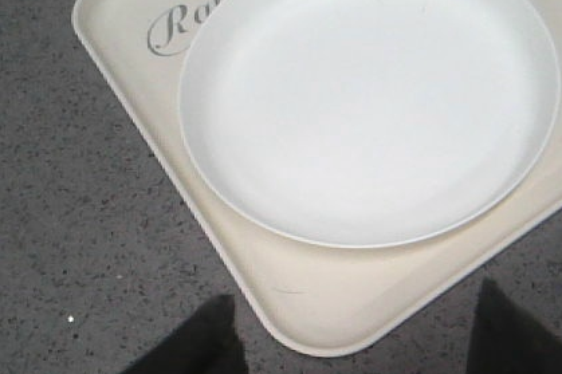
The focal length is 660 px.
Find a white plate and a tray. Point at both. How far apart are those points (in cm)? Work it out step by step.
White plate: pixel (369, 87), depth ≈ 33.9 cm
Tray: pixel (327, 302), depth ≈ 28.7 cm
Offset across the image ≈ 10.4 cm
Depth offset = 33.9 - 28.7 = 5.2 cm
Straight-line distance = sqrt(offset across the image^2 + depth offset^2) = sqrt(10.4^2 + 5.2^2) = 11.6 cm
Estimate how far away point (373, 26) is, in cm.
35.9
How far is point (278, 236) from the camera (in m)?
0.304
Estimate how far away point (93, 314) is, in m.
0.294
